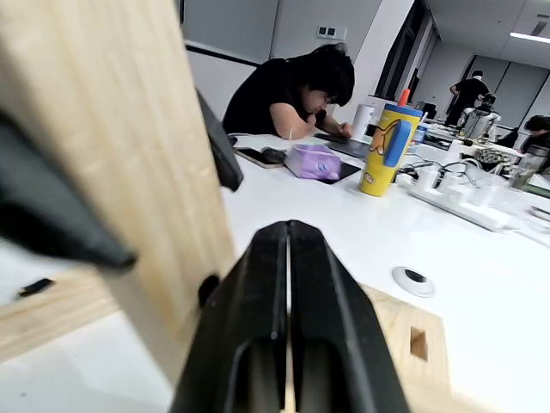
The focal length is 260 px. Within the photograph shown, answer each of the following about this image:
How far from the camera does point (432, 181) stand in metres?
0.607

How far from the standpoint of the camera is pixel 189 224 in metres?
0.087

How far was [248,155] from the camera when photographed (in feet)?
1.995

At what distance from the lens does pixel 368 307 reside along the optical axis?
0.062 metres

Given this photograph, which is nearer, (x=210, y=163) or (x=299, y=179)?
(x=210, y=163)

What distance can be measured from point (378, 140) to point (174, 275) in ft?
1.697

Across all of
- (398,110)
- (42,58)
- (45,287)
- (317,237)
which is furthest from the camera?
(398,110)

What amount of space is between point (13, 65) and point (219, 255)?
73 mm

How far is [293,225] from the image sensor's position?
0.091m

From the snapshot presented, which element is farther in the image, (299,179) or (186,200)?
(299,179)

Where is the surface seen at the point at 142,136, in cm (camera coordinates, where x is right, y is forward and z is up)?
(-3.8, 7.3, 2.3)

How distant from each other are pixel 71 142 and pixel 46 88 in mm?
12

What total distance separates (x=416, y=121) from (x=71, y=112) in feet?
1.808

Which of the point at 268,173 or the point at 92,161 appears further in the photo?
the point at 268,173

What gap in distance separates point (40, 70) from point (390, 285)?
0.314 meters

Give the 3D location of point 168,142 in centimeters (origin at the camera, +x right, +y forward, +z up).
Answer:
(-3.4, 7.9, 2.3)

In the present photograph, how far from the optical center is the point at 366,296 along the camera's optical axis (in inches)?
2.53

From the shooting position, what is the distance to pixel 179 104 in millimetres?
81

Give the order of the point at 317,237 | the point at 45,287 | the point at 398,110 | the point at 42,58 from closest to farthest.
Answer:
the point at 42,58
the point at 317,237
the point at 45,287
the point at 398,110

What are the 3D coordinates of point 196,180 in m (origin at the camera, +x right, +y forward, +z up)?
(-0.028, 0.088, 0.013)

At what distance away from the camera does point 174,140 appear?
0.265 ft

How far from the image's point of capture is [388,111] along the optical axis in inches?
19.53
